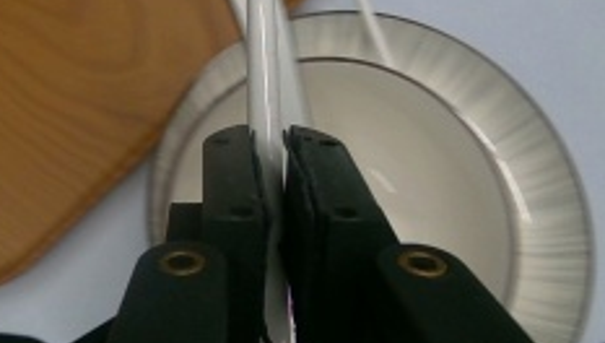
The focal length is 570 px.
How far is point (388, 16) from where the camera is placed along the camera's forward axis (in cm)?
26.1

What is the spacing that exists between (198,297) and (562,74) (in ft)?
0.97

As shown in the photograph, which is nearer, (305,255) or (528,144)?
(305,255)

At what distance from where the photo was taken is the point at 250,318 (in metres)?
0.08

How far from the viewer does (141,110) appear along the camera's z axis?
24.7cm

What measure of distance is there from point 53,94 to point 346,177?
19.4 cm

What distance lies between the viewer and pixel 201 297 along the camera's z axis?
6.5 cm

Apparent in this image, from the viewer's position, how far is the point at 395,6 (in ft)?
0.98

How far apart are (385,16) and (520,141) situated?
81 mm

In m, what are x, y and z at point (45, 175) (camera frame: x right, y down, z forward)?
(-0.110, 0.002, 0.229)

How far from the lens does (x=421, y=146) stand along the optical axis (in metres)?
0.22

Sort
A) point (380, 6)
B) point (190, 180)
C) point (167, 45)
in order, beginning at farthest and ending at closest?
point (380, 6)
point (167, 45)
point (190, 180)

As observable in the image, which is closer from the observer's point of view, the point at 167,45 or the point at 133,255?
the point at 133,255

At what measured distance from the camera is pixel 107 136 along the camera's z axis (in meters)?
0.24

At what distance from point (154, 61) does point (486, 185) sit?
151mm

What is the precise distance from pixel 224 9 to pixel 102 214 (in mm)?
115

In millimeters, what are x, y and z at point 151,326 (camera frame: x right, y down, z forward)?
(-16, 17, 60)

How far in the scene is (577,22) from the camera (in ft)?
1.07

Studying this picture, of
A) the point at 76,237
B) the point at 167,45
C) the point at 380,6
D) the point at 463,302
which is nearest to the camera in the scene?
the point at 463,302

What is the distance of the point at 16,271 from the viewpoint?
20.9 centimetres

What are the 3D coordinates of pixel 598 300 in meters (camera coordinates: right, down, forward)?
(0.133, 0.058, 0.280)

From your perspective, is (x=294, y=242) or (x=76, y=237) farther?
(x=76, y=237)
